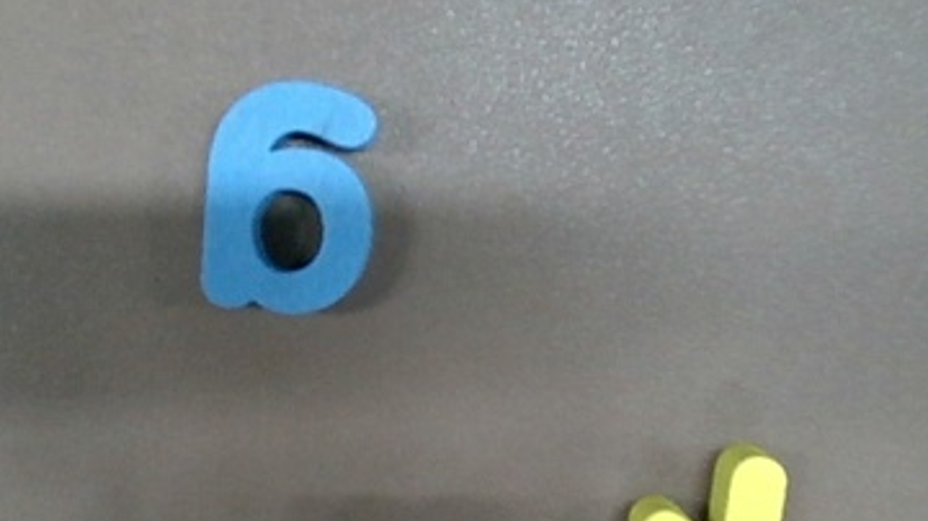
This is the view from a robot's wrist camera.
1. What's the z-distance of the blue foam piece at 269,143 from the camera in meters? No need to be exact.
about 0.14 metres
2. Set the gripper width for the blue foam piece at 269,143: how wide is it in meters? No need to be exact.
about 0.02 metres
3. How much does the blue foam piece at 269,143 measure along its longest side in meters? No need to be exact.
about 0.03 metres
